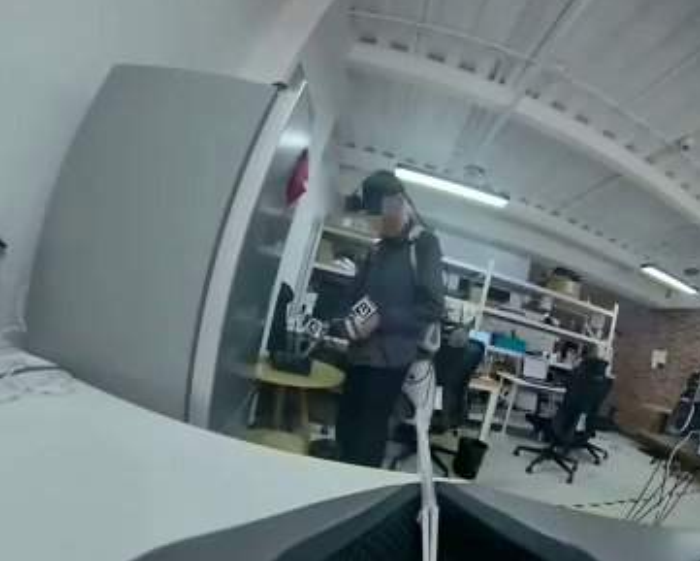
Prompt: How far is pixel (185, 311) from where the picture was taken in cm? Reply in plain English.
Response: It's about 62.2 centimetres away.

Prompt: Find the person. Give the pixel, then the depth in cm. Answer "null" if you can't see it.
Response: (390, 301), 123.3 centimetres

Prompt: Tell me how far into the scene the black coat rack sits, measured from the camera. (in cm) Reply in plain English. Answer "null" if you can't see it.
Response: null

